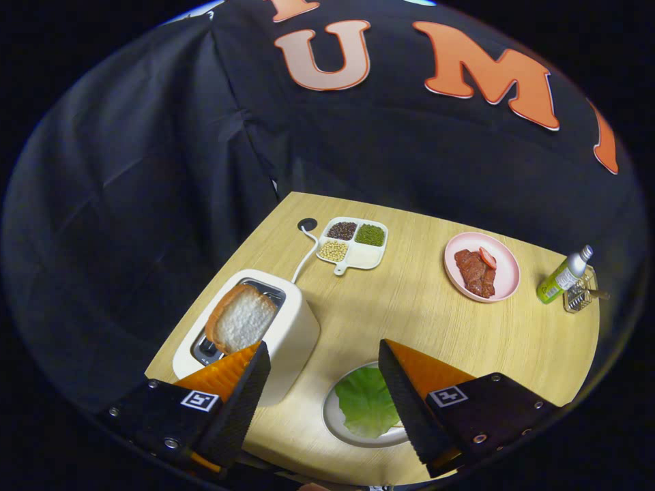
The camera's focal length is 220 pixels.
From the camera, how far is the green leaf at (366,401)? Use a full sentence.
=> Seen from the camera, the green leaf at (366,401) lies at a depth of 10 inches.
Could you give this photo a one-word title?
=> Breakfast
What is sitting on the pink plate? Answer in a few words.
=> Reddish-brown meat-like pieces
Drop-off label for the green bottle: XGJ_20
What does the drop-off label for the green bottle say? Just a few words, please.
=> XGJ_20
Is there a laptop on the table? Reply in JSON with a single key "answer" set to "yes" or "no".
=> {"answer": "no"}
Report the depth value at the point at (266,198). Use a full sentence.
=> The range from the camera to the point at (266,198) is 37 inches.
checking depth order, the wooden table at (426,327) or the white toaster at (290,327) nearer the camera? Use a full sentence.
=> In the depth comparison of the wooden table at (426,327) and the white toaster at (290,327), the closer one is the white toaster.
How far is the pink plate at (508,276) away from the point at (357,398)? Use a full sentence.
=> The distance separating the pink plate at (508,276) and the point at (357,398) is roughly 17 inches.
